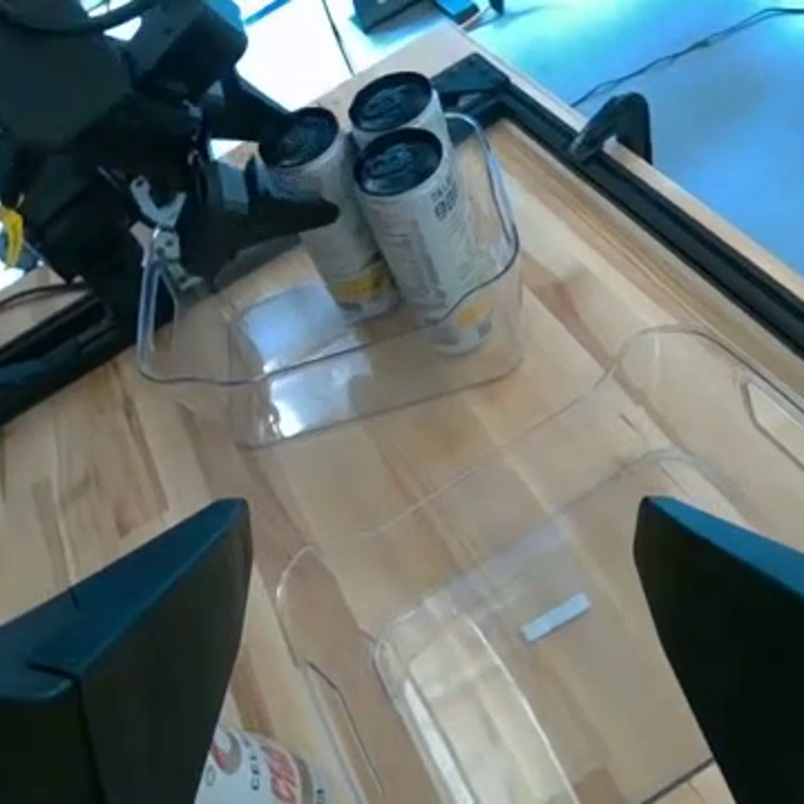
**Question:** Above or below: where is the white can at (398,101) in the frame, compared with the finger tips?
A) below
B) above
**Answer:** B

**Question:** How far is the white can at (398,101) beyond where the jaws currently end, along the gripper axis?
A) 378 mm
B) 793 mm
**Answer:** A

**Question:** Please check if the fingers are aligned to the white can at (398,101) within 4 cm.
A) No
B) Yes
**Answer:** A

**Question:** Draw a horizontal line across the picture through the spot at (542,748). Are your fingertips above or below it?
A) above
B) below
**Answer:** A

